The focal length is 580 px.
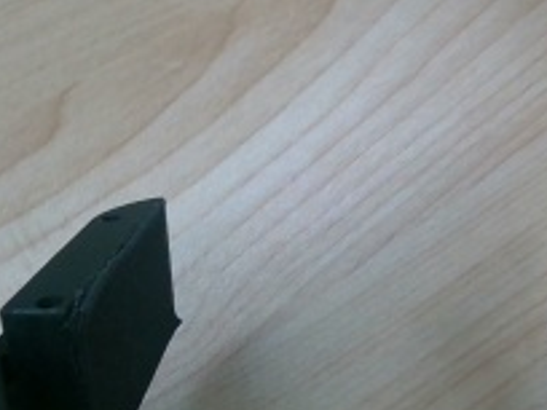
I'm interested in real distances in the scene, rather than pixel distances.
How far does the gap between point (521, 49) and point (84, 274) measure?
5.00 inches

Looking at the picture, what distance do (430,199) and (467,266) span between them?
1.8 cm

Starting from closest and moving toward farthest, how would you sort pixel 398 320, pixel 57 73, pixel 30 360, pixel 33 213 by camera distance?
pixel 30 360 → pixel 398 320 → pixel 33 213 → pixel 57 73

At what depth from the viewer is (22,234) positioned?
0.438ft

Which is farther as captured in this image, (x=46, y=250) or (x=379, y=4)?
(x=379, y=4)

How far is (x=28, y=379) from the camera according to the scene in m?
0.067

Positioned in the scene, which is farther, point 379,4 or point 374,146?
point 379,4

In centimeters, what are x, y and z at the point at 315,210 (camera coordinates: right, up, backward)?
(1.0, -0.1, -13.0)

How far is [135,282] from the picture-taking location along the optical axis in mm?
82

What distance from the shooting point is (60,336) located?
0.065 m

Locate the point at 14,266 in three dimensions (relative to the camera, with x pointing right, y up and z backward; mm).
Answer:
(-56, -14, -130)

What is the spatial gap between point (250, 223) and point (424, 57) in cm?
6.5

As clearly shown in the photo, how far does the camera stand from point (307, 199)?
0.132m

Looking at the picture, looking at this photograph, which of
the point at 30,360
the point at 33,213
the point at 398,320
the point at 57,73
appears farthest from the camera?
the point at 57,73

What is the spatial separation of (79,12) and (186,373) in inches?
4.31

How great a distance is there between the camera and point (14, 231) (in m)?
0.134

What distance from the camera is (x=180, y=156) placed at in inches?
5.54

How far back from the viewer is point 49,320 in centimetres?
6.5

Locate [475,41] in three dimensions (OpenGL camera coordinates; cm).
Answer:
(5.4, 4.3, -15.2)

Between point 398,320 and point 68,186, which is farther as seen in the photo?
point 68,186

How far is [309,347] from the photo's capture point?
11.4cm

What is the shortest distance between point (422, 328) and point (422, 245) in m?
0.019

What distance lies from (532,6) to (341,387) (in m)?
0.117
